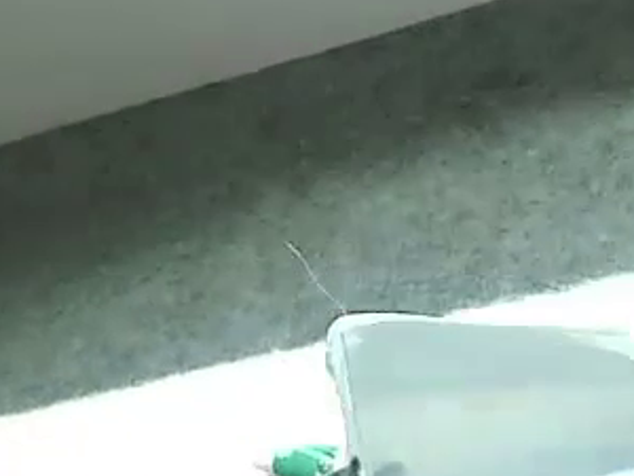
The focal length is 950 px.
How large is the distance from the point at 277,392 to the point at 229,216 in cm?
11.0

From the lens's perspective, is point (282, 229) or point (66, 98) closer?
point (282, 229)

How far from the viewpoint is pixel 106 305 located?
431 millimetres

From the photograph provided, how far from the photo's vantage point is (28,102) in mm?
540

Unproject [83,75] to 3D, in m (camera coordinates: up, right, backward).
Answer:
(0.084, -0.122, -0.528)

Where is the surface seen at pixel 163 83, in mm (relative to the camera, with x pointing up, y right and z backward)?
(81, -81, -530)

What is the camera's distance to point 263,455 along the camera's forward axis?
1.125 feet

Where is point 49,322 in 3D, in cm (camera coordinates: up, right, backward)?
(-3.8, -11.9, -43.6)

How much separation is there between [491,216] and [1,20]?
27.5 centimetres

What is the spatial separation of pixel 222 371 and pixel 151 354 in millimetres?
38

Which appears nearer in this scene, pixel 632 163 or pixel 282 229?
pixel 632 163

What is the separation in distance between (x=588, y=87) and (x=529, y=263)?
0.334 ft

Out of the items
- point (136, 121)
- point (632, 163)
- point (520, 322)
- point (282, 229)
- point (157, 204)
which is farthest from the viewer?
point (136, 121)

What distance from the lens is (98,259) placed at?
45.6cm

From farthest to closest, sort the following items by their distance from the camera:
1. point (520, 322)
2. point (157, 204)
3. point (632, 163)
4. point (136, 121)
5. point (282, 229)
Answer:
point (136, 121) > point (157, 204) > point (282, 229) > point (632, 163) > point (520, 322)

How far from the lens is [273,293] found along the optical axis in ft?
1.308

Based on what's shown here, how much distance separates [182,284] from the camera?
42.3 centimetres

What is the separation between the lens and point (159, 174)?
0.486 m

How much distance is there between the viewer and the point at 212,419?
363 mm

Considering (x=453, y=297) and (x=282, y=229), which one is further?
(x=282, y=229)

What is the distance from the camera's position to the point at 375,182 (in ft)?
1.394

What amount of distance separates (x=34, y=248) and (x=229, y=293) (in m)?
0.123
